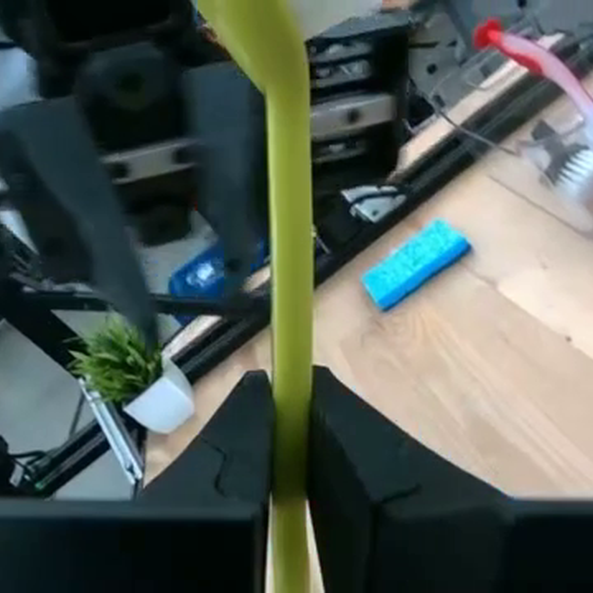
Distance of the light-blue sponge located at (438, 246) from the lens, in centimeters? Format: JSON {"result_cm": 52.1}
